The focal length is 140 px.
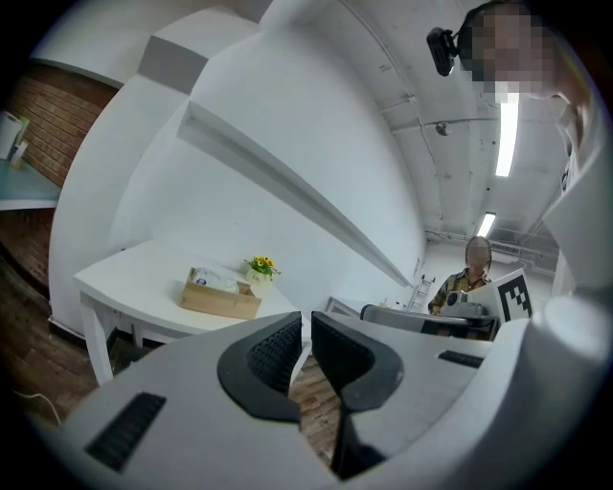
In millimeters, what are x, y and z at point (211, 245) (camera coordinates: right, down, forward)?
(-557, 15, 757)

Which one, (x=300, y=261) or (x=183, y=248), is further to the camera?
(x=300, y=261)

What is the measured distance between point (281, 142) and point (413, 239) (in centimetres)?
322.1

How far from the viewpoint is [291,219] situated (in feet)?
3.465

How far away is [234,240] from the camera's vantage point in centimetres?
83.4

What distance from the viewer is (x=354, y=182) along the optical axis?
3.929 feet

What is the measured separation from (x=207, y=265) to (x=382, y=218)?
5.846 ft

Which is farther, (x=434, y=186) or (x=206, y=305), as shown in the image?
(x=434, y=186)

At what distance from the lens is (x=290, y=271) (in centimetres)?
112.6

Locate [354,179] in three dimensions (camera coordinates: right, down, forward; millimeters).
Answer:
(430, -567, 1192)

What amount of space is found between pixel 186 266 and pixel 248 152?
738 millimetres

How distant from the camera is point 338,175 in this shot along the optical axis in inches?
41.80

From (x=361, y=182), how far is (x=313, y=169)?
1.929ft

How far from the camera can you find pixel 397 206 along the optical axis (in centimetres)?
190.7

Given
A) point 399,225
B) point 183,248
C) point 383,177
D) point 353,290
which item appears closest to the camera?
point 183,248

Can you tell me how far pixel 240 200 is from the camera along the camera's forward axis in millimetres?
819

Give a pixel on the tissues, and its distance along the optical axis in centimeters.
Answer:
(216, 278), 39.2 centimeters

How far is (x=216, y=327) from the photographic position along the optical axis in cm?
31.1

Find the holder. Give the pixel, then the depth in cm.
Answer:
[218, 298], 35.1 cm
